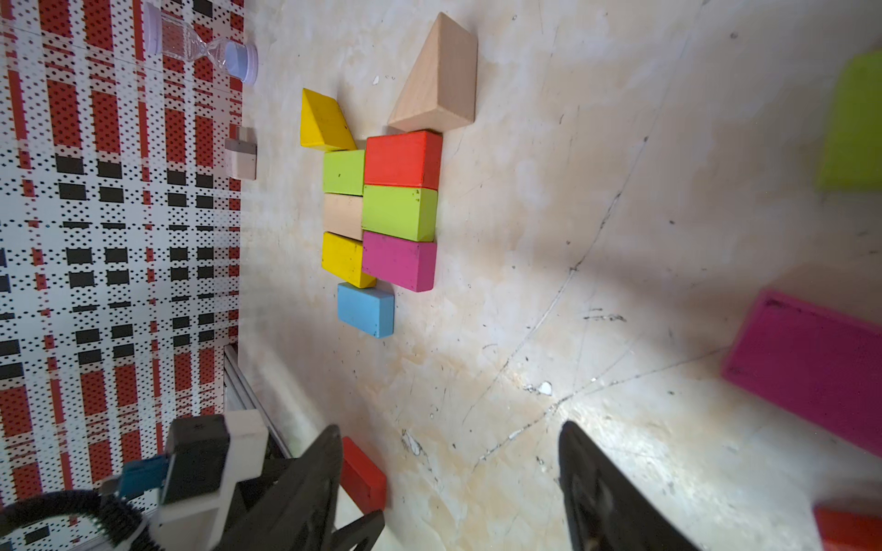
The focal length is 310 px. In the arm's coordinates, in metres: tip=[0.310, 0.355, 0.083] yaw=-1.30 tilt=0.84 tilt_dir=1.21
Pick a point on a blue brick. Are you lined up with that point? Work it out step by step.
Blue brick: at (367, 310)
Where the gripper would land, going straight down: (547, 382)
Error right in the image ≈ -0.131 m
Error up in the image ≈ 0.022 m
Image right, in the arm's axes = (cos(yaw), sin(yaw)) = (cos(-1.30), sin(-1.30)) = (0.267, -0.964)
Image up, in the arm's axes = (-sin(yaw), cos(yaw)) = (0.964, 0.267)
Move = error right · image right + error up · image up = -0.131 · (0.267, -0.964) + 0.022 · (0.964, 0.267) = (-0.014, 0.132) m
Target = tip + move = (0.310, 0.355) + (-0.014, 0.132) = (0.296, 0.487) m
Length of the move = √((-0.014)² + 0.132²) = 0.133 m
Lined up (within 0.02 m)? 0.133 ≥ 0.02, so no
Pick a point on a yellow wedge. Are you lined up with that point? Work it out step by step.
Yellow wedge: at (324, 120)
Where the gripper would land, going straight down: (547, 382)
Error right in the image ≈ -0.168 m
Error up in the image ≈ 0.157 m
Image right, in the arm's axes = (cos(yaw), sin(yaw)) = (cos(-1.30), sin(-1.30)) = (0.267, -0.964)
Image up, in the arm's axes = (-sin(yaw), cos(yaw)) = (0.964, 0.267)
Move = error right · image right + error up · image up = -0.168 · (0.267, -0.964) + 0.157 · (0.964, 0.267) = (0.106, 0.204) m
Target = tip + move = (0.310, 0.355) + (0.106, 0.204) = (0.416, 0.559) m
Length of the move = √(0.106² + 0.204²) = 0.230 m
Lined up (within 0.02 m)? 0.230 ≥ 0.02, so no
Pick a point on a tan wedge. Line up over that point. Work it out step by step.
Tan wedge: at (439, 90)
Where the gripper would land, going straight down: (547, 382)
Error right in the image ≈ -0.040 m
Error up in the image ≈ 0.130 m
Image right, in the arm's axes = (cos(yaw), sin(yaw)) = (cos(-1.30), sin(-1.30)) = (0.267, -0.964)
Image up, in the arm's axes = (-sin(yaw), cos(yaw)) = (0.964, 0.267)
Move = error right · image right + error up · image up = -0.040 · (0.267, -0.964) + 0.130 · (0.964, 0.267) = (0.115, 0.073) m
Target = tip + move = (0.310, 0.355) + (0.115, 0.073) = (0.425, 0.428) m
Length of the move = √(0.115² + 0.073²) = 0.136 m
Lined up already (within 0.02 m)? 0.136 ≥ 0.02, so no
